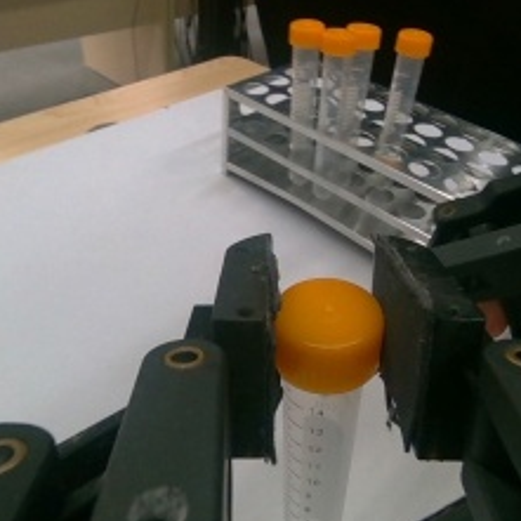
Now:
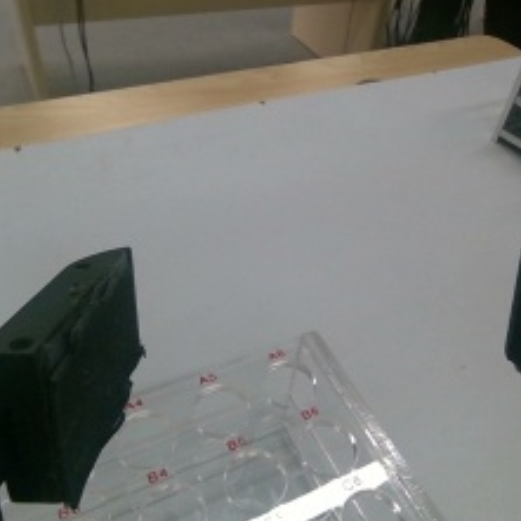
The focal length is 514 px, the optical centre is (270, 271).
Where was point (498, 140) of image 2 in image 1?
[227, 173]
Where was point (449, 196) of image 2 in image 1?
[171, 253]
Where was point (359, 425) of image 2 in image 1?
out of view
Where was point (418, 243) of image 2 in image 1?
[131, 321]
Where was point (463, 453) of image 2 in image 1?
out of view
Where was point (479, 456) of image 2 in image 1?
out of view
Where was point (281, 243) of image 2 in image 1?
out of view
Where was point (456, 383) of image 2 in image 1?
hidden
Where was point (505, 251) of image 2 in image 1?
hidden
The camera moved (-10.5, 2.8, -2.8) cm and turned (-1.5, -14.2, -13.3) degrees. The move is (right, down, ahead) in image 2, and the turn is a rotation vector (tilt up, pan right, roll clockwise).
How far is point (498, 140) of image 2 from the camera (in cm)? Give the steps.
Match in image 1: (227, 173)
Lens distortion: small
With the camera's turn undone = (227, 173) rotated by (1.5, 14.2, 13.3) degrees = (380, 165)
Disparity in x = 380 - 498 = -118 px
Pixels from centre = 380 - 270 = 110 px
Depth = (focal length * move right - pixels from centre * move ahead) / disparity = (514 * (-10.5) - 110 * (-2.8)) / (-118) = (-5397 - (-308)) / (-118) = -5089 / (-118) = 43.1 cm
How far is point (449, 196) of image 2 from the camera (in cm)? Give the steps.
Match in image 1: (171, 253)
Lens distortion: small
With the camera's turn undone = (171, 253) rotated by (1.5, 14.2, 13.3) degrees = (307, 233)
Disparity in x = 307 - 449 = -142 px
Pixels from centre = 307 - 270 = 37 px
Depth = (focal length * move right - pixels from centre * move ahead) / disparity = (514 * (-10.5) - 37 * (-2.8)) / (-142) = (-5397 - (-103.6)) / (-142) = -5293.4 / (-142) = 37.3 cm
